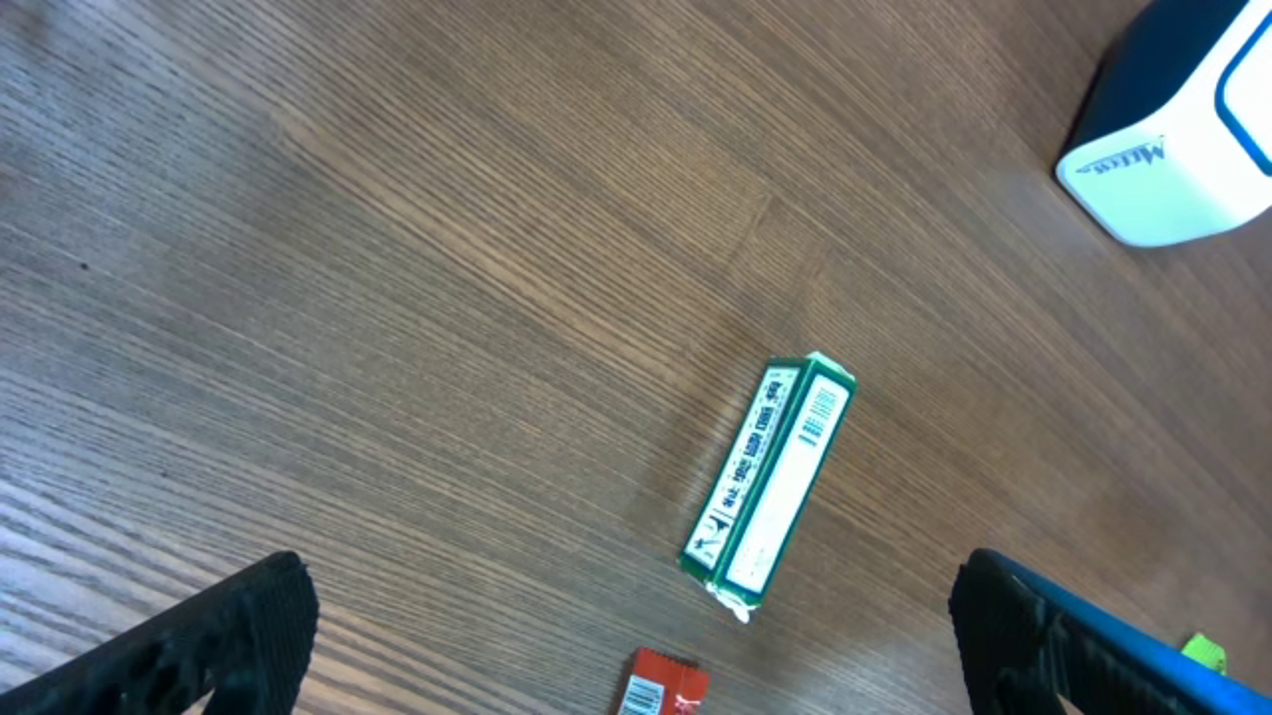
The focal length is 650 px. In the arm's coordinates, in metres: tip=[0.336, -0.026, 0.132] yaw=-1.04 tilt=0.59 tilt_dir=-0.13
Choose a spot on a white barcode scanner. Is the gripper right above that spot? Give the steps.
White barcode scanner: at (1163, 167)
Where the gripper would land: (478, 451)
Error right in the picture: about 0.315 m
Error up in the picture: about 0.128 m
Picture right, in the arm's axes = (cos(yaw), sin(yaw)) = (cos(-1.04), sin(-1.04)) = (0.506, -0.862)
Picture up, in the arm's axes = (-sin(yaw), cos(yaw)) = (0.862, 0.506)
Move = error right * picture right + error up * picture up = 0.315 * (0.506, -0.862) + 0.128 * (0.862, 0.506) = (0.270, -0.207) m
Target = tip + move = (0.336, -0.026) + (0.270, -0.207) = (0.606, -0.233) m
Length of the move = sqrt(0.270^2 + (-0.207)^2) = 0.340 m
Lined up (within 0.02 m)? 0.340 >= 0.02, so no
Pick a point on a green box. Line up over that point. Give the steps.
Green box: at (740, 537)
Where the gripper would land: (478, 451)
Error right in the picture: about 0.089 m
Error up in the picture: about -0.032 m
Picture right, in the arm's axes = (cos(yaw), sin(yaw)) = (cos(-1.04), sin(-1.04)) = (0.506, -0.862)
Picture up, in the arm's axes = (-sin(yaw), cos(yaw)) = (0.862, 0.506)
Move = error right * picture right + error up * picture up = 0.089 * (0.506, -0.862) + (-0.032) * (0.862, 0.506) = (0.017, -0.093) m
Target = tip + move = (0.336, -0.026) + (0.017, -0.093) = (0.353, -0.119) m
Length of the move = sqrt(0.017^2 + (-0.093)^2) = 0.095 m
Lined up to begin with (within 0.02 m)? 0.095 >= 0.02, so no
